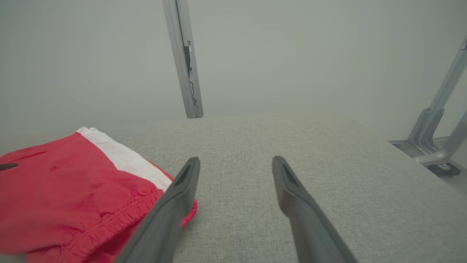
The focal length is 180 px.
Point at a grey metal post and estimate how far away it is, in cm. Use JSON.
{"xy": [182, 54], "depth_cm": 59.2}
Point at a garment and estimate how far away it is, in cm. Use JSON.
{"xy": [73, 182], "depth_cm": 19.0}
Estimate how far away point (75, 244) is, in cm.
12.6
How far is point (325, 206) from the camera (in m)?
0.191
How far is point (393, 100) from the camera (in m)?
0.706
